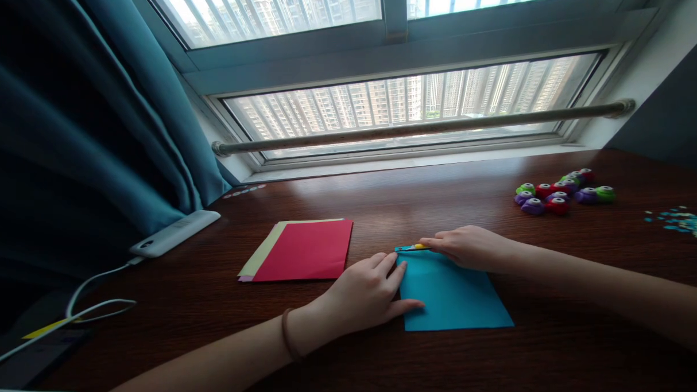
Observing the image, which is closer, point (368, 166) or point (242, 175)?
point (368, 166)

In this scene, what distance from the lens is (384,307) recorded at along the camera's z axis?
0.20 meters

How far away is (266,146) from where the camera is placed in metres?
0.59

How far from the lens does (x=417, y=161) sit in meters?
0.60

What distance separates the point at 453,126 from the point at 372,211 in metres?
0.38

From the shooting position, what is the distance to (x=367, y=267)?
0.765 feet

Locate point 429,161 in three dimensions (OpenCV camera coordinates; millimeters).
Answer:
(293, -166, 600)

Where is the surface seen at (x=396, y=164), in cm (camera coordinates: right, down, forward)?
(17.6, -15.1, 61.7)

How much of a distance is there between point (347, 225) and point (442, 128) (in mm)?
427

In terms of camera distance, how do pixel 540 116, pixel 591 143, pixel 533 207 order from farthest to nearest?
pixel 591 143 > pixel 540 116 > pixel 533 207

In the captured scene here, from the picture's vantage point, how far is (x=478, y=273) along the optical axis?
226 mm

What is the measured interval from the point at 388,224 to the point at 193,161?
503 mm

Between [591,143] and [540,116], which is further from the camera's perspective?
[591,143]

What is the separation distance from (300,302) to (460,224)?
1.019 ft

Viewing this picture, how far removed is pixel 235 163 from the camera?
0.69 meters

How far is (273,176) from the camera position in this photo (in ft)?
2.30

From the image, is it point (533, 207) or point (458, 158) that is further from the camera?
point (458, 158)

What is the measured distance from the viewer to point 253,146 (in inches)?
23.26

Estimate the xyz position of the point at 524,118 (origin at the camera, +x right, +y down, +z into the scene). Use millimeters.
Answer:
(459, -270, 391)

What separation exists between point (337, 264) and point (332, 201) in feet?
0.74

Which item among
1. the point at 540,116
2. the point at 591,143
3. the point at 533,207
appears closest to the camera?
the point at 533,207

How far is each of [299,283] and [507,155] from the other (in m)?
0.75

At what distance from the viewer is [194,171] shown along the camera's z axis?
20.06 inches
